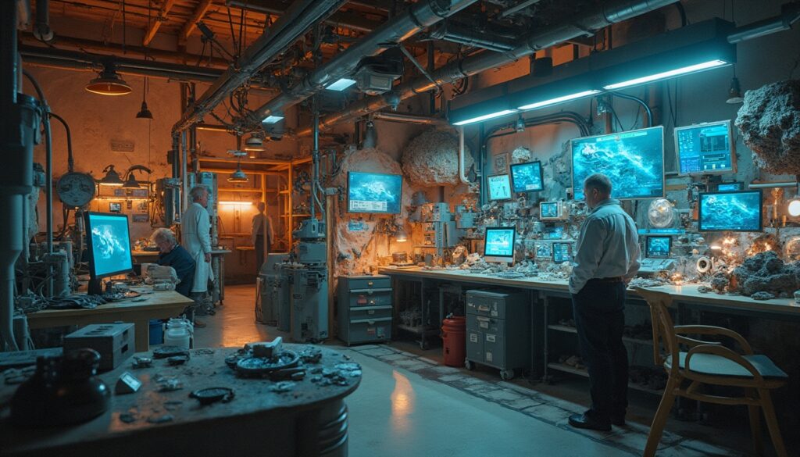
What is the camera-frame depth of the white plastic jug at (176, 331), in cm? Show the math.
Opposite edges: (181, 318), (182, 349)
Actual span across the view ≈ 17.3 cm
Apparent span = √((182 - 181)² + (349 - 318)²) = 31 px
Focal length ≈ 550 px
Distance from the camera = focal length · actual span / apparent span = 550 · 17.3 / 31 = 306.9 cm
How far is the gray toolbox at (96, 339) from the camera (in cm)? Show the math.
Opposite edges: (63, 350), (135, 345)
Actual span across the view ≈ 27.0 cm
Apparent span = √((135 - 63)² + (350 - 345)²) = 72 px
Distance from the camera = focal length · actual span / apparent span = 550 · 27.0 / 72 = 206.2 cm
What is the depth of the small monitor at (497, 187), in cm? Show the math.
Opposite edges: (499, 174), (499, 200)
Actual span across the view ≈ 32.0 cm
Apparent span = 200 - 174 = 26 px
Distance from the camera = focal length · actual span / apparent span = 550 · 32.0 / 26 = 676.9 cm
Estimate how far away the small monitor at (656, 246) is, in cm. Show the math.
Opposite edges: (645, 246), (671, 246)
Actual span across the view ≈ 24.4 cm
Apparent span = 671 - 645 = 26 px
Distance from the camera = focal length · actual span / apparent span = 550 · 24.4 / 26 = 516.2 cm
